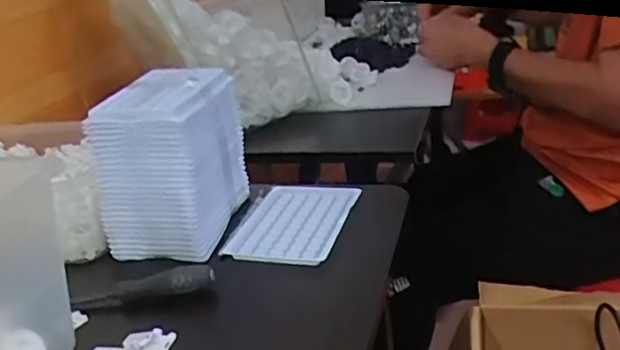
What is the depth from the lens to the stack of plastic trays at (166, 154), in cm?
56.1
